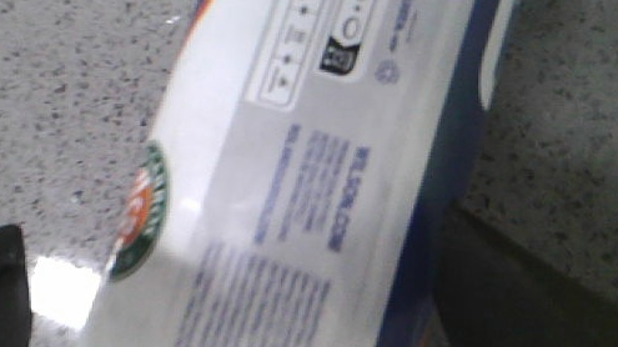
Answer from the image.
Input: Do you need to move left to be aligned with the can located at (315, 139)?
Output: Nope
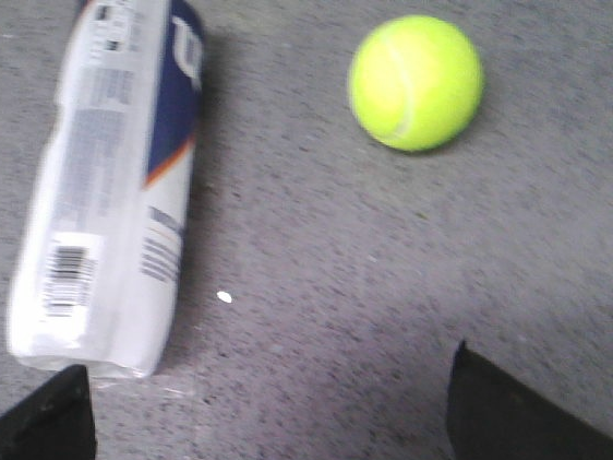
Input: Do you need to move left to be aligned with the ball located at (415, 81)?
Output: Nope
